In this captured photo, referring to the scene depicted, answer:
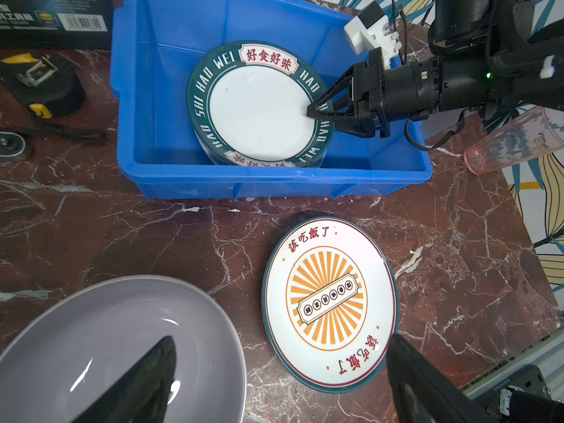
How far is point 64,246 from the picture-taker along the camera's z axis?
0.804 feet

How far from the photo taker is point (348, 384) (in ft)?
0.946

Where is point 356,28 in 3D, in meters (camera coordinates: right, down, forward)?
(0.094, -0.217, 0.301)

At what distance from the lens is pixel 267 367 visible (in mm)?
283

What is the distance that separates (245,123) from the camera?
326mm

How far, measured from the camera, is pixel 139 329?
23.6 centimetres

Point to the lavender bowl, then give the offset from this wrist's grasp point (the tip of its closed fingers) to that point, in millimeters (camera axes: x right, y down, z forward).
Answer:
(89, 348), offset (-171, 64, 117)

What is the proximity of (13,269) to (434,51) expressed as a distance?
0.482m

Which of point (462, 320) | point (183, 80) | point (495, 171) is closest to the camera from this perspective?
point (183, 80)

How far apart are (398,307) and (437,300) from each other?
10.9cm

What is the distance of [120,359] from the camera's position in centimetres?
22.8

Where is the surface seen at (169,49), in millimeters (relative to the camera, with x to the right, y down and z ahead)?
(-162, -216, 337)

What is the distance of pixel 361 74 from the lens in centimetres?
28.1

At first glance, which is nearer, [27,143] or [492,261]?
[27,143]

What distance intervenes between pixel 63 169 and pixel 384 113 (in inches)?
14.52

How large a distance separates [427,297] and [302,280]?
22.6cm

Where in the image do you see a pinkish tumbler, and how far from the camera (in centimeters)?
(521, 143), 42.9 centimeters

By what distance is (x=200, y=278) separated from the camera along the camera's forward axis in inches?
11.10

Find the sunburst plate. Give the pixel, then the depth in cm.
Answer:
(329, 304), 32.5 cm

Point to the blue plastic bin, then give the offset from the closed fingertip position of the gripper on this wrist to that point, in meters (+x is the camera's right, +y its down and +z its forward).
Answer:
(273,179), offset (-0.008, -0.081, 0.147)

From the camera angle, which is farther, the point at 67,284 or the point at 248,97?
the point at 248,97
